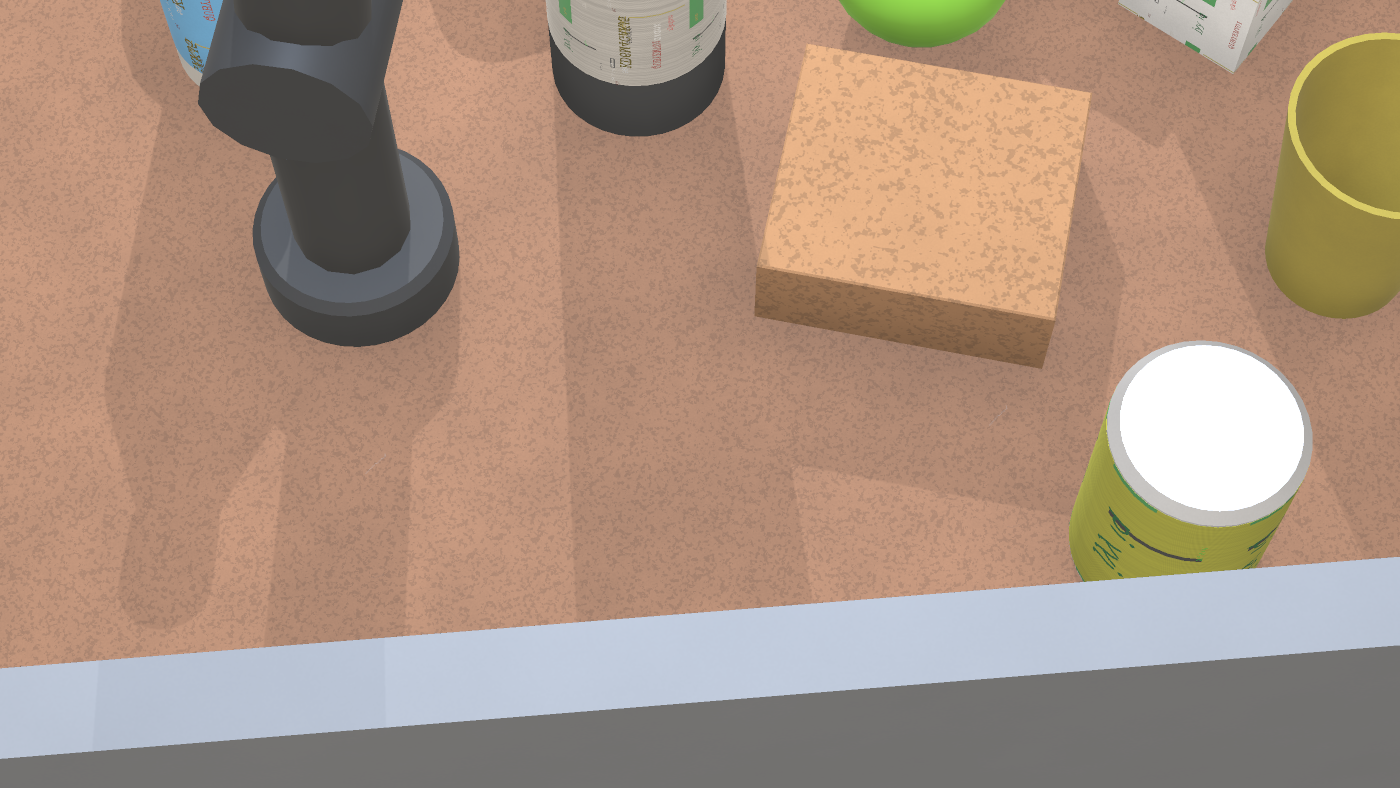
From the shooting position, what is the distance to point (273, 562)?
3.225ft

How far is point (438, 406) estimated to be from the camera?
1.01 m

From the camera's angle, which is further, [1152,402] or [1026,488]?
[1026,488]

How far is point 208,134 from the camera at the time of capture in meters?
1.07

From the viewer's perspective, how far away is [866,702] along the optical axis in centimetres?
52.9

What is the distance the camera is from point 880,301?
1.00m

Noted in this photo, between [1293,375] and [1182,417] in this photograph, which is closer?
[1182,417]

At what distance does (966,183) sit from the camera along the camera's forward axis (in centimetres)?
100.9

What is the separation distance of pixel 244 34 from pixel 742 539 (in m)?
0.28

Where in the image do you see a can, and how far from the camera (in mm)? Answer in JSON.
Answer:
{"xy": [1190, 465], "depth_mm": 881}

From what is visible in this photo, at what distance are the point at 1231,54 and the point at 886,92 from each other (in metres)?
0.16

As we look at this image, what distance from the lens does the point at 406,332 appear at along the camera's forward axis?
1022mm

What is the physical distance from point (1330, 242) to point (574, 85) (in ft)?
1.05

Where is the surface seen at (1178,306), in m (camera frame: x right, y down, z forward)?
(0.200, -0.037, 1.034)

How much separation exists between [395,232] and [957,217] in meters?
0.23

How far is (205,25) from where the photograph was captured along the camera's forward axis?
3.370 ft

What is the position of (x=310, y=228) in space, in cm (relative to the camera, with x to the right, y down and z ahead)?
(-15.3, -6.5, 97.3)

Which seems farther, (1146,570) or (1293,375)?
(1293,375)
